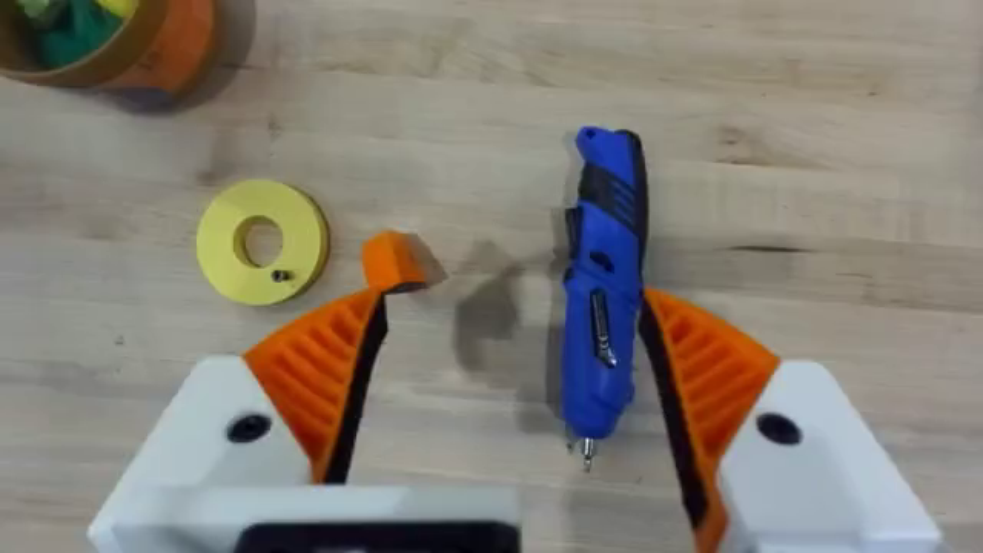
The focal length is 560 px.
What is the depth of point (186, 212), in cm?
41.3
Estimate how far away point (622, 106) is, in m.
0.403
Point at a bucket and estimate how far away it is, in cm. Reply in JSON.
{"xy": [148, 63], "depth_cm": 34.8}
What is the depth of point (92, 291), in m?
0.415
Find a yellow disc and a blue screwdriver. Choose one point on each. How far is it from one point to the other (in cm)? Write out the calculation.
Yellow disc: pixel (254, 200), depth ≈ 39.5 cm
Blue screwdriver: pixel (608, 214), depth ≈ 36.4 cm
Difference across the image ≈ 24.4 cm
Depth difference = 39.5 − 36.4 = 3.1 cm
Straight-line distance = √(difference across the image² + depth difference²) = √(24.4² + 3.1²) = 24.6 cm
